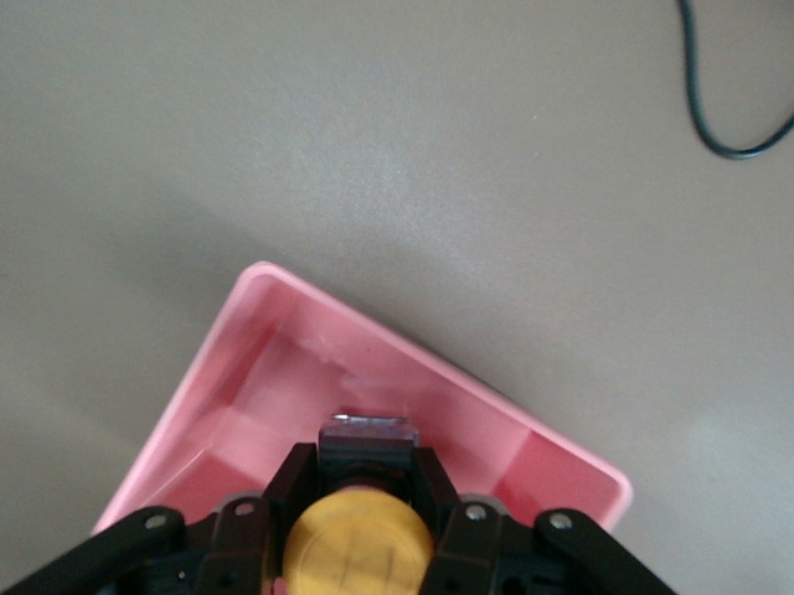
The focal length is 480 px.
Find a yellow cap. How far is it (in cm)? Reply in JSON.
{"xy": [360, 542], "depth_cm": 11.9}
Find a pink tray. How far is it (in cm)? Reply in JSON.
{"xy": [288, 358], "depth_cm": 21.6}
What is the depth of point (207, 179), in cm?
21.0
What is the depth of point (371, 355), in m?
0.218
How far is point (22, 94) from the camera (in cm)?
20.3
